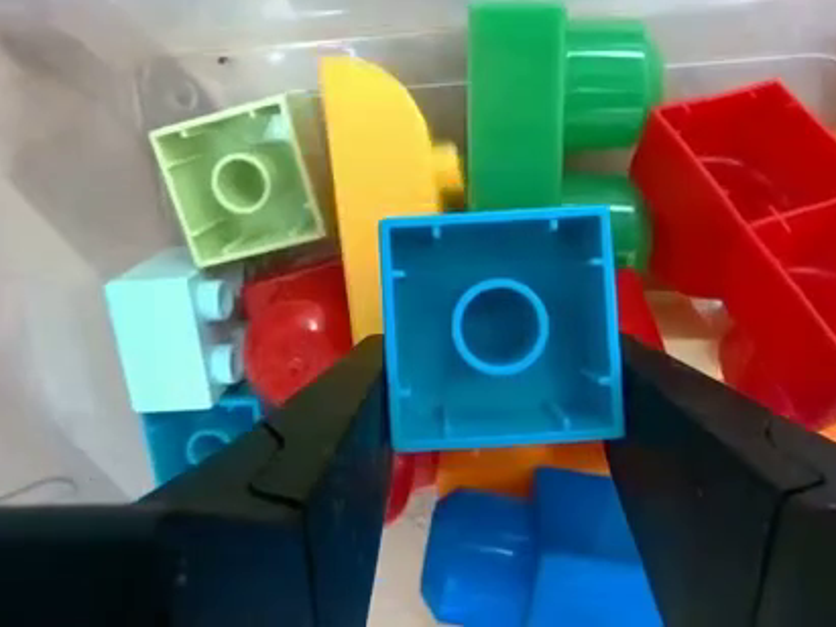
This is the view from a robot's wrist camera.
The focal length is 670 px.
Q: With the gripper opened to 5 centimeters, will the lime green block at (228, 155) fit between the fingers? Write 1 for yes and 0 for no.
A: 1
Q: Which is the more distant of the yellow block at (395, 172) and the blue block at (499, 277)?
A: The farther one is the yellow block.
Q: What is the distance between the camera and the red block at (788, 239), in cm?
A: I'd estimate 12.0 centimeters.
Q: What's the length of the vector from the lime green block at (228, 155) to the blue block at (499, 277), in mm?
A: It comes to 81 millimeters.
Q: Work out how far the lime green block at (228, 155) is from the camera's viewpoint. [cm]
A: Looks like 14.8 centimeters.
